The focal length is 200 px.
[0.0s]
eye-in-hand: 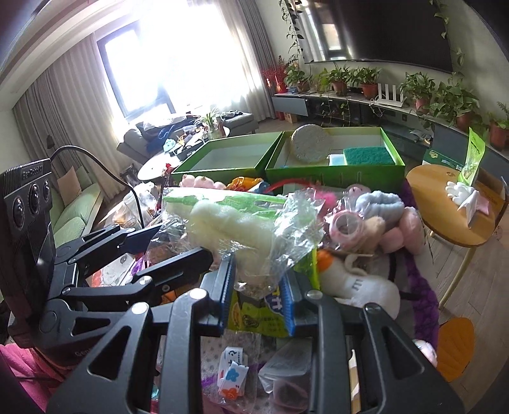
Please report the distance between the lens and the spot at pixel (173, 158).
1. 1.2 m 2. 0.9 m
1
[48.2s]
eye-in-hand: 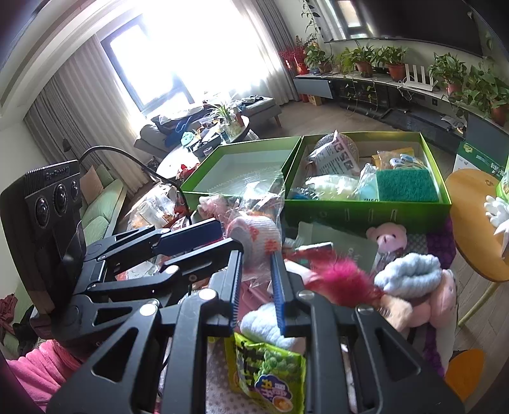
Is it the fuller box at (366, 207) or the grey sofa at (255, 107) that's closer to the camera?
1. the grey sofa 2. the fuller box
2
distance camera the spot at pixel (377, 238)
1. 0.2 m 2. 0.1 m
1
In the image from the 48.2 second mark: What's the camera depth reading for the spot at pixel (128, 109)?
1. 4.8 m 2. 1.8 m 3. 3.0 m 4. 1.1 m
2
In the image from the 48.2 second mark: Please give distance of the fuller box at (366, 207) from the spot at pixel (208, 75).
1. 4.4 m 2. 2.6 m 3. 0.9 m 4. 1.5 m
2
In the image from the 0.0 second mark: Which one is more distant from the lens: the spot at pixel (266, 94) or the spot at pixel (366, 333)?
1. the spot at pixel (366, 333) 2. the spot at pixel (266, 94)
2
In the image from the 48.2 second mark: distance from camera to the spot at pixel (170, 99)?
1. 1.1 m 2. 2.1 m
2
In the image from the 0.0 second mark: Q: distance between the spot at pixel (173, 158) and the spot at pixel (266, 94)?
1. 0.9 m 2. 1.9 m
2
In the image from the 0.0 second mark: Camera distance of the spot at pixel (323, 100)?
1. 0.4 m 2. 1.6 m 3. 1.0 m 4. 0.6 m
2
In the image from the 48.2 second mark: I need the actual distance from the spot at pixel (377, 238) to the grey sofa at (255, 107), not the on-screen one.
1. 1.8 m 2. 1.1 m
1
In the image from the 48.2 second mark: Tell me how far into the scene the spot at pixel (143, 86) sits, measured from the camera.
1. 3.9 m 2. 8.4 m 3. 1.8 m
3
